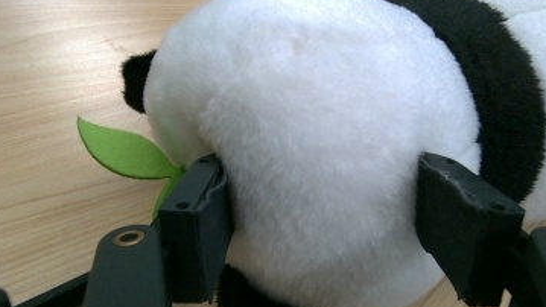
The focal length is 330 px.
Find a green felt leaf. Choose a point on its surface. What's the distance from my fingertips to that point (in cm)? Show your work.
Where the fingertips would meet: pixel (318, 177), depth ≈ 11.2 cm
Green felt leaf: pixel (123, 151), depth ≈ 17.7 cm
Ahead = object depth − fingertip depth = 17.7 − 11.2 = 6.5 cm
Right of the fingertips ≈ -9.9 cm
Down from the fingertips ≈ -1.3 cm
Distance = √(ahead² + right² + down²) = √(6.5² + (-9.9)² + (-1.3)²) = 11.9 cm
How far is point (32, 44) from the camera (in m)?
0.209
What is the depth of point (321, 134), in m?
0.089
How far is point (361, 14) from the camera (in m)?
0.094
